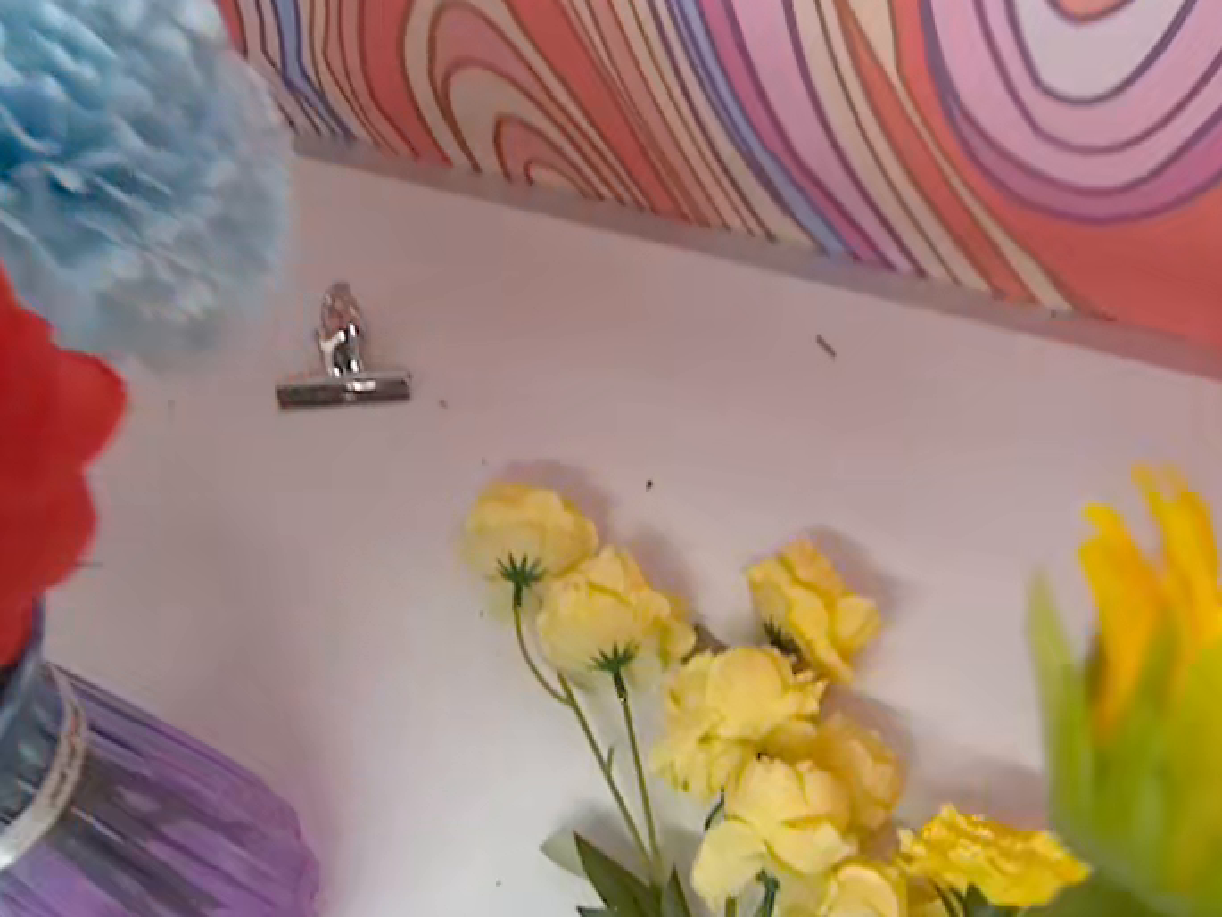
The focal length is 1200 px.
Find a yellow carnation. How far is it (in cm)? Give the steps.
Position in the image: (807, 603)
Edges: (764, 561), (857, 654)
Span in pixels = √((857 - 764)² + (654 - 561)²) = 132 px
Physical span ≈ 5.2 cm
Distance from the camera = focal length × physical span / span in pixels = 1200 × 5.2 / 132 = 47.3 cm
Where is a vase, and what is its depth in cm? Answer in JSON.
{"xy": [129, 916], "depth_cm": 36.3}
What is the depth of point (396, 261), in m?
0.615
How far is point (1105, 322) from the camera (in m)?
0.618
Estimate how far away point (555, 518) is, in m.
0.498
